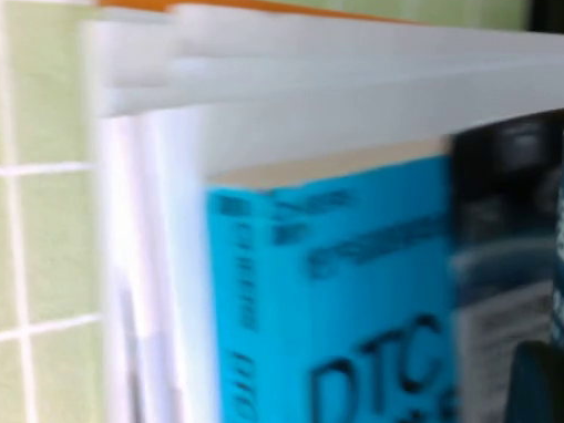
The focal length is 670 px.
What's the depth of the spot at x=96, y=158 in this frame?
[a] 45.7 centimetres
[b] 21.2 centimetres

[b]

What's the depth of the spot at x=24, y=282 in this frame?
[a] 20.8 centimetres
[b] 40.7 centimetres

[a]

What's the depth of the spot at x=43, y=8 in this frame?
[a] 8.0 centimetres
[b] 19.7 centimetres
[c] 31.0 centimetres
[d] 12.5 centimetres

[b]

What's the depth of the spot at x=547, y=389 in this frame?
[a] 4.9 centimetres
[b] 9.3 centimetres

[b]

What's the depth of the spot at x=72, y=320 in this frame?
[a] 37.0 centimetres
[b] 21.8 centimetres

[b]

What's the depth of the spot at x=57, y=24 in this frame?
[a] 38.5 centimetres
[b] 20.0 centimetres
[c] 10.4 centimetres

[b]

